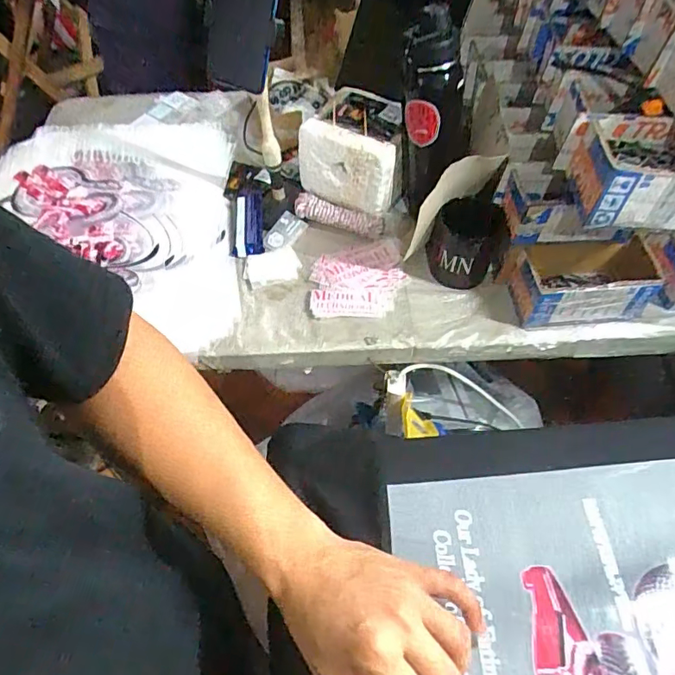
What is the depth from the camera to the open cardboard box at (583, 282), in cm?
67.1
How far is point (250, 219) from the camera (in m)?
0.76
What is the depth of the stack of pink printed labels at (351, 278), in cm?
71.8
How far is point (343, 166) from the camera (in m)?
0.73
